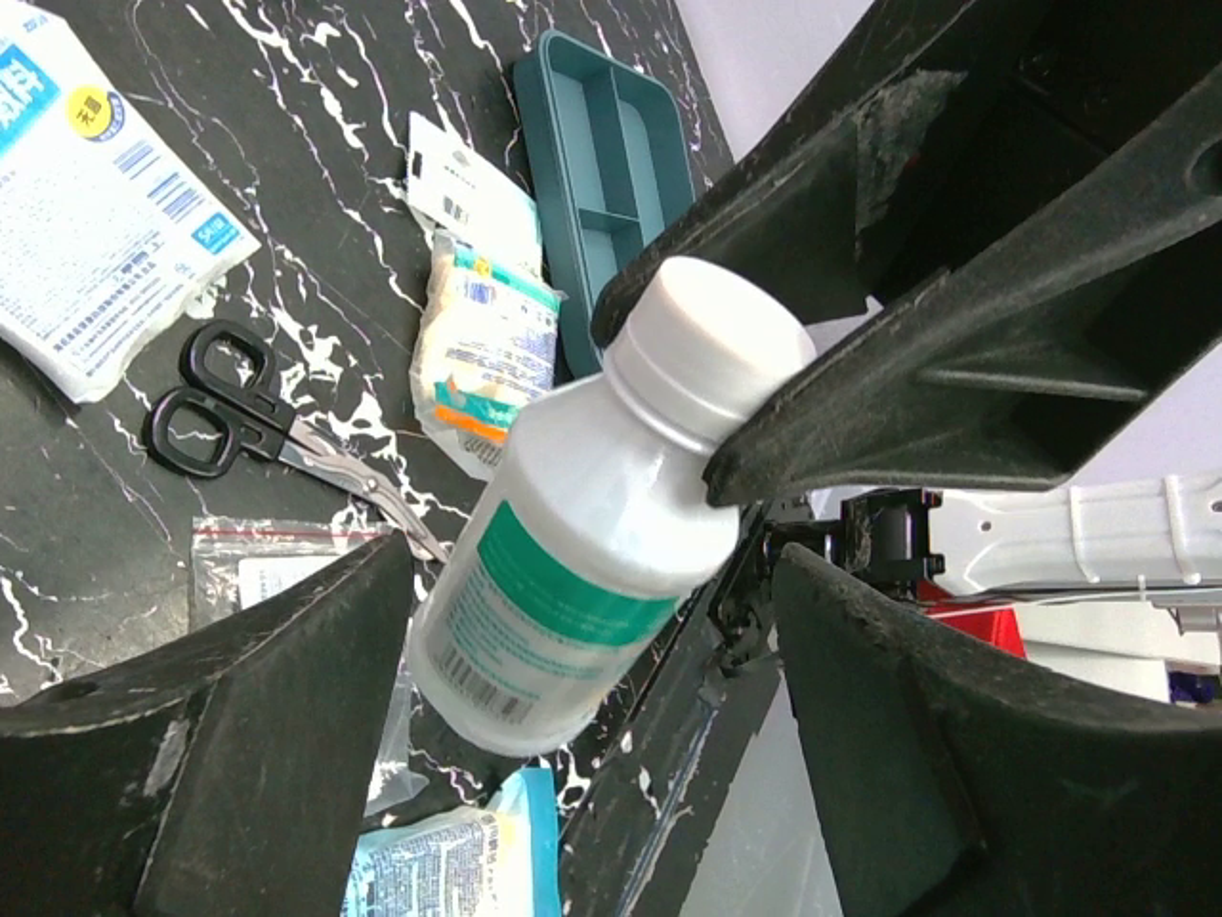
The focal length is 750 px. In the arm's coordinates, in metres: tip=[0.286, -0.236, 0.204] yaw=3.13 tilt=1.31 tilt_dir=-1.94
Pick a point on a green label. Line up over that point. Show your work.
Green label: pixel (554, 597)
Where the gripper would land: (166, 599)
Gap right in the image: about -0.022 m (measured parallel to the ground, though from here the point appears right of the landing spot)
Gap up in the image: about -0.009 m
Image right, in the arm's axes = (cos(yaw), sin(yaw)) = (cos(3.13), sin(3.13)) = (-1.000, 0.012)
Image up, in the arm's axes = (-sin(yaw), cos(yaw)) = (-0.012, -1.000)
Move = gap right * image right + gap up * image up = -0.022 * (-1.000, 0.012) + (-0.009) * (-0.012, -1.000) = (0.022, 0.009) m
Target = tip + move = (0.286, -0.236) + (0.022, 0.009) = (0.308, -0.227) m
Distance to move = sqrt(0.022^2 + 0.009^2) = 0.024 m
Lined up before the move (within 0.02 m)? 0.024 >= 0.02, so no
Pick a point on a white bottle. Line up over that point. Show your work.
White bottle: pixel (592, 533)
Where the gripper would land: (166, 599)
Gap right in the image: about -0.026 m (measured parallel to the ground, though from here the point appears right of the landing spot)
Gap up in the image: about 0.000 m
Image right, in the arm's axes = (cos(yaw), sin(yaw)) = (cos(3.13), sin(3.13)) = (-1.000, 0.012)
Image up, in the arm's axes = (-sin(yaw), cos(yaw)) = (-0.012, -1.000)
Move = gap right * image right + gap up * image up = -0.026 * (-1.000, 0.012) + 0.000 * (-0.012, -1.000) = (0.026, 0.000) m
Target = tip + move = (0.286, -0.236) + (0.026, 0.000) = (0.312, -0.236) m
Distance to move = sqrt(0.026^2 + 0.000^2) = 0.026 m
Lined up before the move (within 0.02 m)? 0.026 >= 0.02, so no
